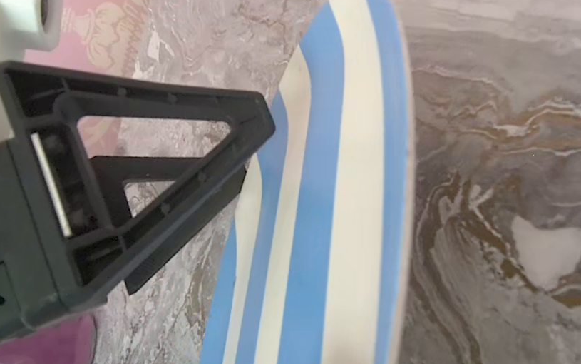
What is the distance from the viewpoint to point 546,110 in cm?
14.2

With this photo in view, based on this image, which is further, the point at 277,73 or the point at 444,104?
the point at 277,73

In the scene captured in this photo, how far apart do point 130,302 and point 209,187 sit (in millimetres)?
221

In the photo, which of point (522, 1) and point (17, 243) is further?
point (522, 1)

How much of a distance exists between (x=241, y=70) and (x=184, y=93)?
139 millimetres

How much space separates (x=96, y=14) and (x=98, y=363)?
0.315 metres

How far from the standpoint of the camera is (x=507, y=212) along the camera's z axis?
0.146 meters

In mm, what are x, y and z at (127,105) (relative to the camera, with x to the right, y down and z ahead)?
(-50, -23, 151)

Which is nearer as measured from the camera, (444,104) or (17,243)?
(17,243)

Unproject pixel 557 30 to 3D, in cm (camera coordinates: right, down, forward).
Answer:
(8.4, -4.4, 14.4)

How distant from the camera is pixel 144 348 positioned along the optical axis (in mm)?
313

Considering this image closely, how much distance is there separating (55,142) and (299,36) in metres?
0.146

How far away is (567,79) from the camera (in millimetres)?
139

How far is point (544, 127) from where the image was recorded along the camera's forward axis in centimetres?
14.2

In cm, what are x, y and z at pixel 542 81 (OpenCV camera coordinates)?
(7.9, -2.9, 14.5)

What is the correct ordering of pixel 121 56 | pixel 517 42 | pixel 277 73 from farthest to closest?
pixel 121 56 → pixel 277 73 → pixel 517 42

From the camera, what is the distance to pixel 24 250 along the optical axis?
131 mm

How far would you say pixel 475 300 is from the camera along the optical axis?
5.85 inches

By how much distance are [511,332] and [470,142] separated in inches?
2.29

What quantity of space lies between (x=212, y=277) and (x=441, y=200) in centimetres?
14.6

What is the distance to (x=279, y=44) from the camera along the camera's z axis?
26.5 centimetres

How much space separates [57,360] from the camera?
361 millimetres

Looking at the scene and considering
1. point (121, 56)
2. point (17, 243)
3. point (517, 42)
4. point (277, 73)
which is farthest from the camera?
point (121, 56)
